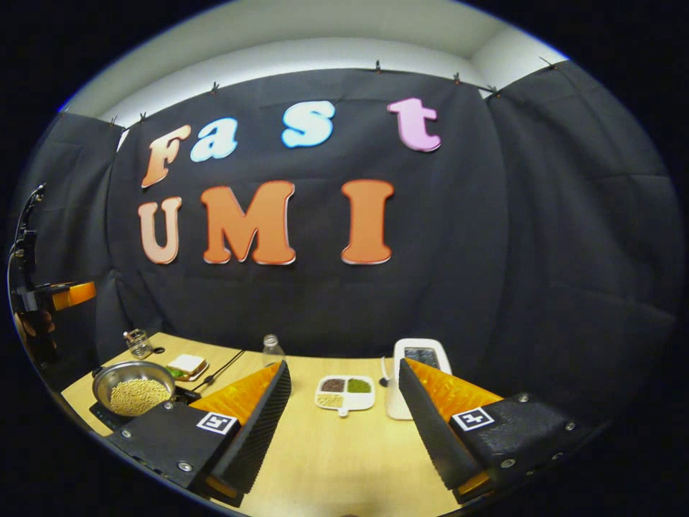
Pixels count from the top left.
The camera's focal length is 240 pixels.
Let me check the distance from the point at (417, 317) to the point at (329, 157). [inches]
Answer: 24.7 in
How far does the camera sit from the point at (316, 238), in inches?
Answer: 25.4 in
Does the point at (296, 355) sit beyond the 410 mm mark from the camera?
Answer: yes
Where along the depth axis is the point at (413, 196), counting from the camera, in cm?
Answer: 60.8 cm
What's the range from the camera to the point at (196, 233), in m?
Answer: 0.660 m
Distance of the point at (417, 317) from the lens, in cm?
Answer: 71.0 cm
